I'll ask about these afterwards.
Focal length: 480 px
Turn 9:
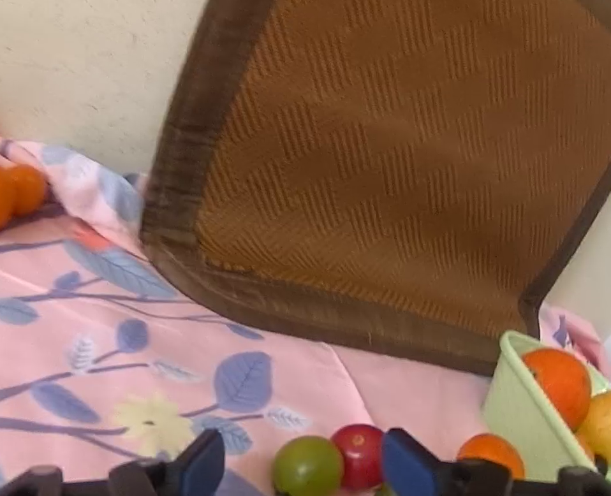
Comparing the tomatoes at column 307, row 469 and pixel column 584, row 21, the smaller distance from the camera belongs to the tomatoes at column 307, row 469.
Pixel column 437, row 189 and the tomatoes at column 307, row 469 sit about 24.5 cm from each other.
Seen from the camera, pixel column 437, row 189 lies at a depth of 34.5 cm.
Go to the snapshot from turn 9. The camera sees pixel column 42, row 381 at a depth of 15.5 cm.
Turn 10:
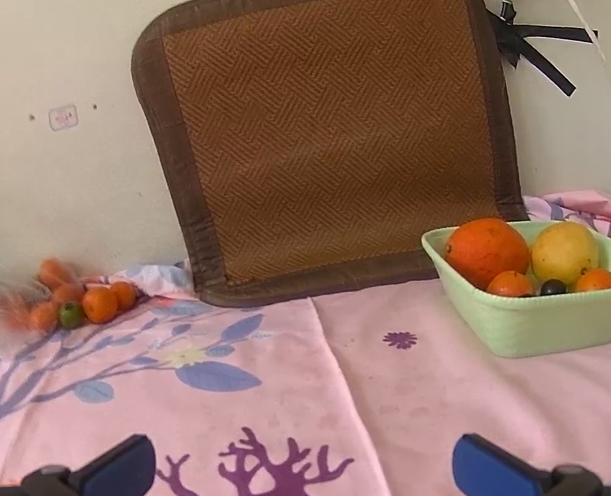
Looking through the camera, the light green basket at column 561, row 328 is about 28.5 cm away.
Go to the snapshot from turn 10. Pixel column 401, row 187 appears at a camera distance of 51.4 cm.
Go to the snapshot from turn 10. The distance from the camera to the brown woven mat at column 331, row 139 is 48.9 cm.
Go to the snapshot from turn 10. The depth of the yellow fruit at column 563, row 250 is 35.2 cm.
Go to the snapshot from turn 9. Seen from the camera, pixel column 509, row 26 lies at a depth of 28.5 cm.
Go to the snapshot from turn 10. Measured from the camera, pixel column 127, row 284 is 48.2 cm away.
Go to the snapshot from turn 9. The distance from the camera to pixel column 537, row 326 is 44.4 cm.
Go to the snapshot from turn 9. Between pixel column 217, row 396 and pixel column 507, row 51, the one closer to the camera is pixel column 217, row 396.
